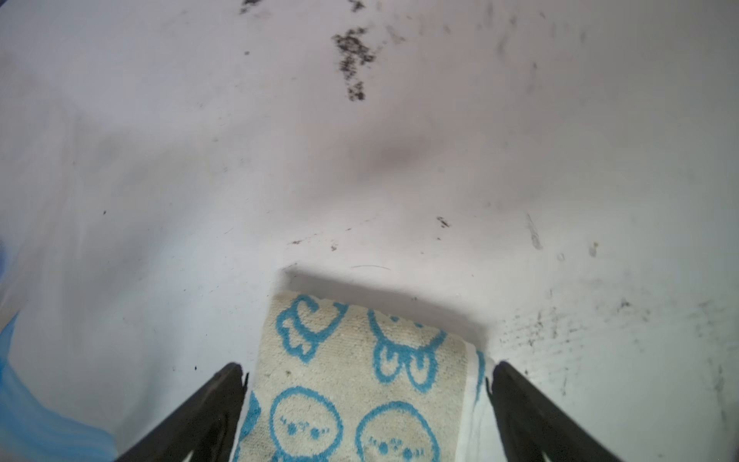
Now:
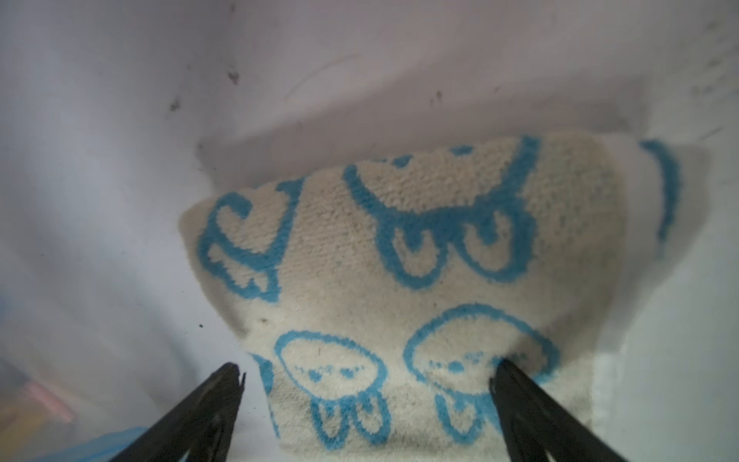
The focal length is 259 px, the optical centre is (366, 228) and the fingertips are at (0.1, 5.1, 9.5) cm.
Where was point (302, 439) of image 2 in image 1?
out of view
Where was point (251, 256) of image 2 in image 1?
[308, 332]
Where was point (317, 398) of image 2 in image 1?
[281, 451]
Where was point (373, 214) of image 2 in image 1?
[377, 336]
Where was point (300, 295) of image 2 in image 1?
[322, 363]
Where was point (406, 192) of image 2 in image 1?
[393, 333]
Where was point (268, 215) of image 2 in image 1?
[326, 316]
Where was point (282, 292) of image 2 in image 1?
[314, 357]
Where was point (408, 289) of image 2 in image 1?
[378, 380]
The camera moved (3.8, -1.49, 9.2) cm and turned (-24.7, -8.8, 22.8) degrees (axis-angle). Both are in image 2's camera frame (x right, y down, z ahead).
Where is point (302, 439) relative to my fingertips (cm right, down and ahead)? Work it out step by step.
In image 1: out of view, so can't triangulate
Depth by eye ≈ 12.6 cm
Right of the camera ≈ -3.2 cm
Down from the camera ≈ 9.6 cm
From the fingertips = (right, down, depth) − fingertips = (-3.2, 9.6, 12.6) − (0.1, 5.1, 9.5) = (-3.3, 4.5, 3.1) cm
Would closing now pinch that exact spot? no
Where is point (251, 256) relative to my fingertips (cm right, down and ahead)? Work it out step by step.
In image 1: (308, 332)
Lens distortion: small
With the camera's turn undone = (308, 332) rotated by (24.7, 8.8, -22.8) degrees = (371, 222)
Disparity in x = 371 − 251 = 120 px
Pixels from centre = 371 − 366 = 5 px
Depth = (focal length × move right − pixels from centre × move ahead) / disparity = (259 × 3.8 − 5 × 9.2) / 120 = (984.2 − 46) / 120 = 938.2 / 120 = 7.8 cm
Right of the camera = (x − centre x) × depth / focal length = (251 − 366) × 7.8 / 259 = -3.5 cm
Down from the camera = (y − centre y) × depth / focal length = (256 − 228) × 7.8 / 259 = 0.8 cm
From the fingertips = (right, down, depth) − fingertips = (-3.5, 0.8, 7.8) − (0.1, 5.1, 9.5) = (-3.6, -4.3, -1.7) cm
Would closing now pinch that exact spot? no
